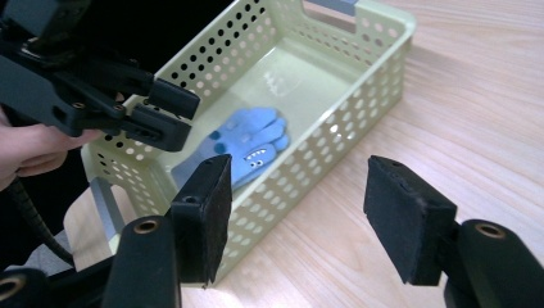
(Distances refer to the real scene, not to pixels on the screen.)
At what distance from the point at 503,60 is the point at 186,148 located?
351mm

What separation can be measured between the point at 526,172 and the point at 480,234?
0.205m

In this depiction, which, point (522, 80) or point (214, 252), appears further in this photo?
point (522, 80)

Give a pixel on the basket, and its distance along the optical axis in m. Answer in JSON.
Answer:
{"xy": [358, 82], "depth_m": 0.203}

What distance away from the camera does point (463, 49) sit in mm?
276

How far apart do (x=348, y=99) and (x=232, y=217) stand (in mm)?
125

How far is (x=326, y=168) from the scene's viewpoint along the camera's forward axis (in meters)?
0.261

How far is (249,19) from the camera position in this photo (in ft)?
1.138

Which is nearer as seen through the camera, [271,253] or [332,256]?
[332,256]

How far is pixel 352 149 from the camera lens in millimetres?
272

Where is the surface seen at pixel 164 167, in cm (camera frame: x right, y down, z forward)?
(-13.8, 1.8, 36.2)

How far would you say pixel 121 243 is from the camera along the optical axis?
0.198ft

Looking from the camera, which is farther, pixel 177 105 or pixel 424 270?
pixel 177 105

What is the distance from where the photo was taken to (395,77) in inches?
9.61

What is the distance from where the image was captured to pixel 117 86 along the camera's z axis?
0.226 meters

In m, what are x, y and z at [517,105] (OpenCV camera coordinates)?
(0.206, -0.040, 0.232)

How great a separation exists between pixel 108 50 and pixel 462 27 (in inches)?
13.44

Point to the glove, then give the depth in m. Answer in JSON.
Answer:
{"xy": [250, 145], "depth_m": 0.296}

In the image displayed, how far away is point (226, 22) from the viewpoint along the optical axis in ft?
1.086
